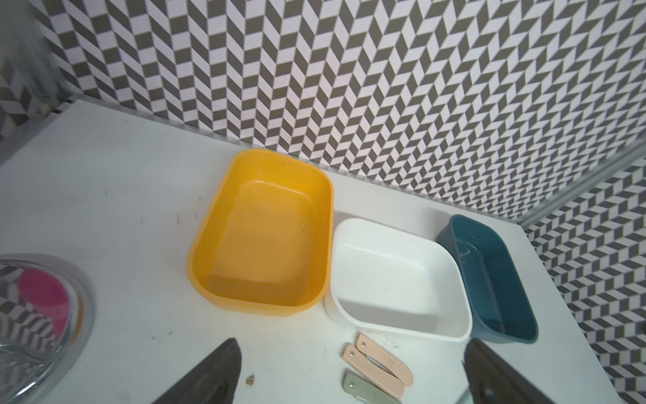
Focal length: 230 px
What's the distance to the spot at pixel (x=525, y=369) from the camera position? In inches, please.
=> Roughly 17.3 inches.
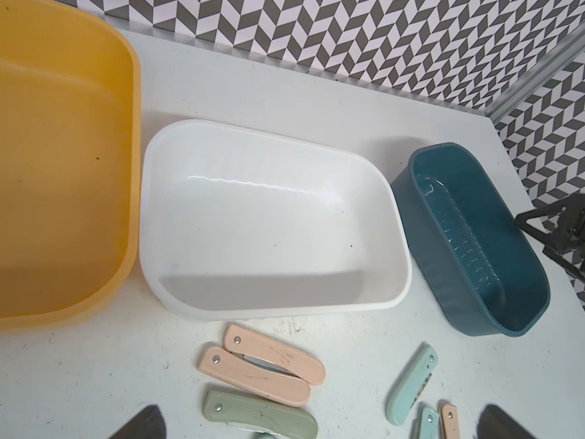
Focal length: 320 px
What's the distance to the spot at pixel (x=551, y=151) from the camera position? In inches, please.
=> Roughly 26.1 inches.
